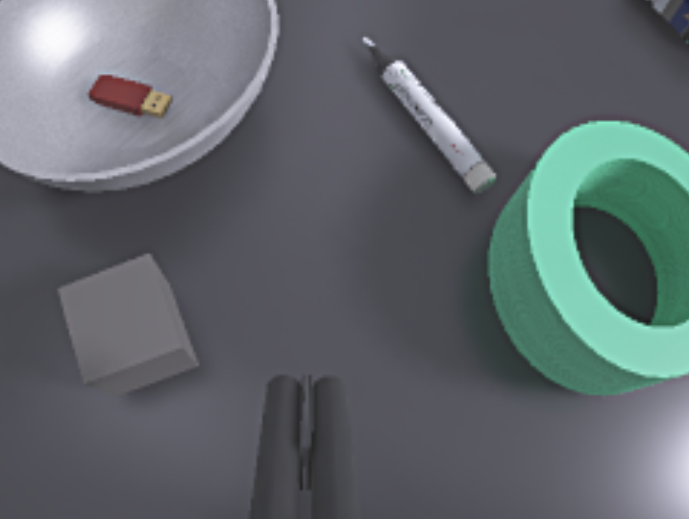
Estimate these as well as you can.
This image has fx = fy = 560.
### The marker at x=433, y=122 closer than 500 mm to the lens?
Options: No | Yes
Yes

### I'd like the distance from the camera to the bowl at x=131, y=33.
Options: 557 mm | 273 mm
273 mm

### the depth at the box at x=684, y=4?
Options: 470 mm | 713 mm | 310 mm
310 mm

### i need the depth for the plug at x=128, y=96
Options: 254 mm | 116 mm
254 mm

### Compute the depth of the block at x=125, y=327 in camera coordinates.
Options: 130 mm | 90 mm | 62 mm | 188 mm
188 mm

